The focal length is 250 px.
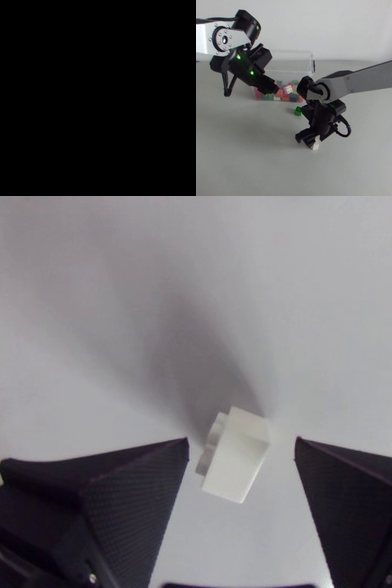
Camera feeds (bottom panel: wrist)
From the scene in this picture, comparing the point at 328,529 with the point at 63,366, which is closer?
the point at 328,529

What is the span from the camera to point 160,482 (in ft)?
0.300

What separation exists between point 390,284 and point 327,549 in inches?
5.12

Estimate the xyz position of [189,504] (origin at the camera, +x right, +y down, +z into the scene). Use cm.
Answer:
(-0.6, 6.9, 14.1)

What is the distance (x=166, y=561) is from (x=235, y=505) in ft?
0.277

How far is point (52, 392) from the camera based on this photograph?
0.149 m

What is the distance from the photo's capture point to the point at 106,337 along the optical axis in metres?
0.131

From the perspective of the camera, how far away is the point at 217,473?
9.8cm

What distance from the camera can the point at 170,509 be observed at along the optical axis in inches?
4.06

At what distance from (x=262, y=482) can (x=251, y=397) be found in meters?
0.050

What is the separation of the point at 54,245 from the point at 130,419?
0.433ft

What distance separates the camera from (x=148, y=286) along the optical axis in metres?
0.120

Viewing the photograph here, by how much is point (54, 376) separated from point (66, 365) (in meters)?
0.015

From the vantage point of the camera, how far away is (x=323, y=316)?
10.3cm

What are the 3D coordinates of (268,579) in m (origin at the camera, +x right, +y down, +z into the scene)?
(0.046, 0.146, 0.145)

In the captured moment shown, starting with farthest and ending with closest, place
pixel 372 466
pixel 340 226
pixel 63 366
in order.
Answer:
pixel 63 366, pixel 340 226, pixel 372 466

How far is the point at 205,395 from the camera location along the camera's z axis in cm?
12.4

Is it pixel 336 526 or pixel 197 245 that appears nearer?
pixel 336 526

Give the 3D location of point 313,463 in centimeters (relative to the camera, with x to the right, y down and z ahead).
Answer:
(4.5, 2.9, 8.7)

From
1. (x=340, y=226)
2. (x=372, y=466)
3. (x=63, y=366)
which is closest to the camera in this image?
(x=372, y=466)

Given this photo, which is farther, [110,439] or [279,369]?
[110,439]

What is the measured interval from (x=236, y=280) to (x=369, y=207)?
9.1cm

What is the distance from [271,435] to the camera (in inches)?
4.76
